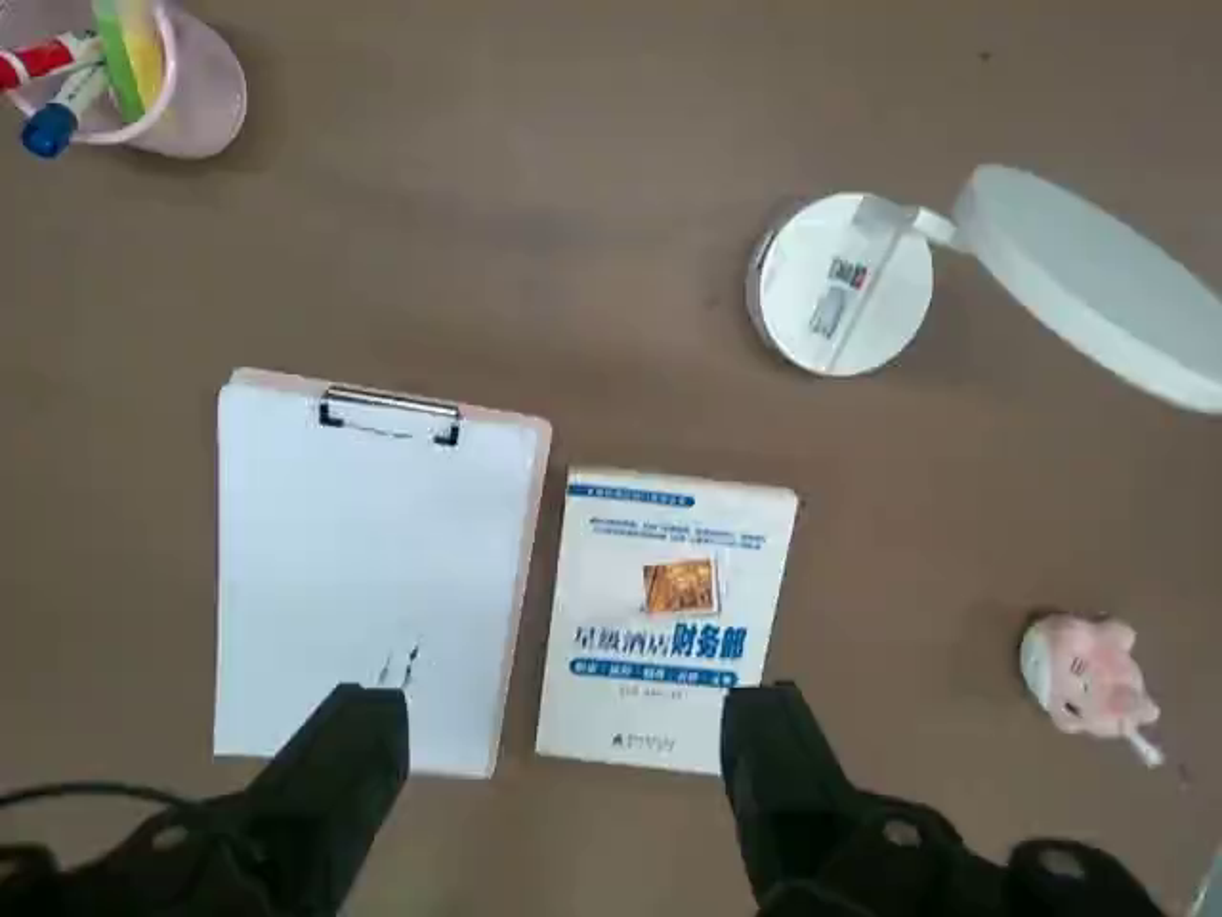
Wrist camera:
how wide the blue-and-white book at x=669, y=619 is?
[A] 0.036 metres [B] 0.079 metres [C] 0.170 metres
[C] 0.170 metres
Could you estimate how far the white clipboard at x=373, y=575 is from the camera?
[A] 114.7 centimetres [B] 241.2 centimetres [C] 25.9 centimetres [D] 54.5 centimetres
[D] 54.5 centimetres
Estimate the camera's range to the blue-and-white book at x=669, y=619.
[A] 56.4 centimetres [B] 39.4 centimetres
[A] 56.4 centimetres
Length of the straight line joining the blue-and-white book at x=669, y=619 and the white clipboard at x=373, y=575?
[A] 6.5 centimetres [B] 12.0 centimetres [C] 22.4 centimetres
[C] 22.4 centimetres
